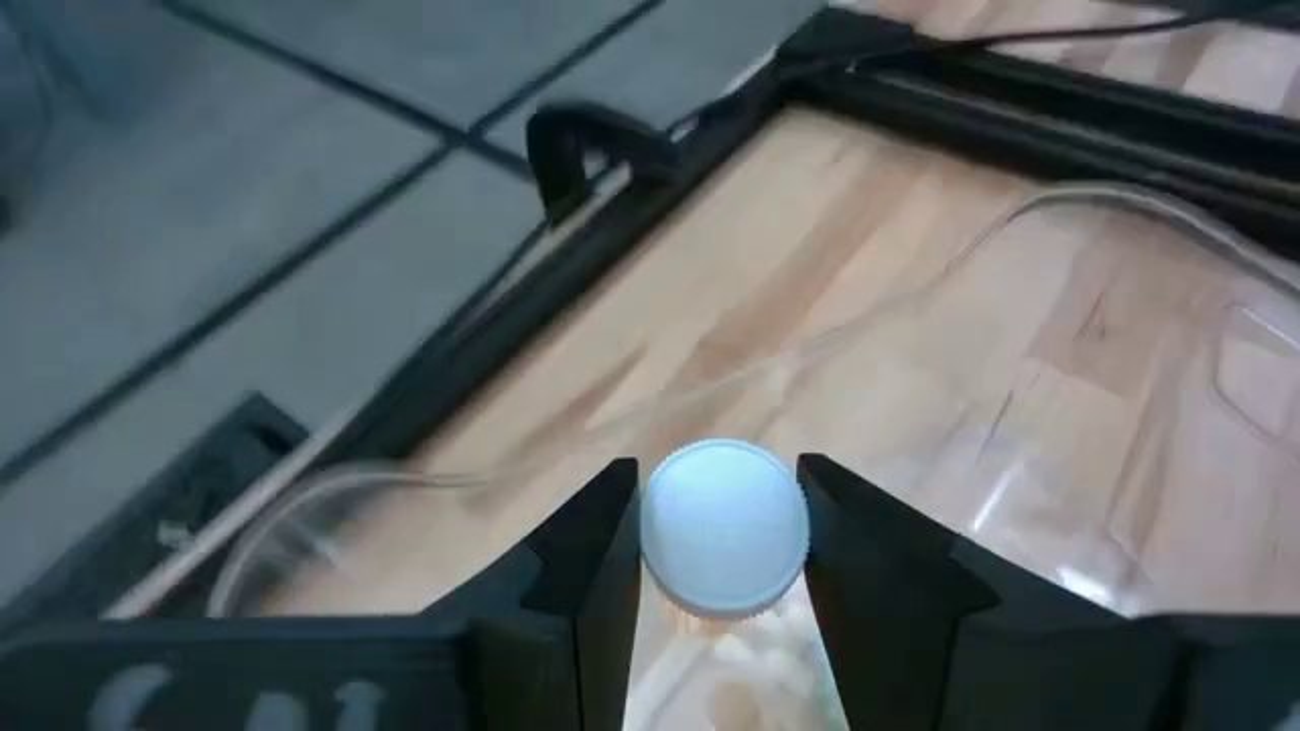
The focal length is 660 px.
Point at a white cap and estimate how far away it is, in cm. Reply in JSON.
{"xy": [724, 522], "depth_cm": 10.0}
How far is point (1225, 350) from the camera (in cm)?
26.3
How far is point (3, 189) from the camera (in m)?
1.97
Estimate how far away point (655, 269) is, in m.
0.33
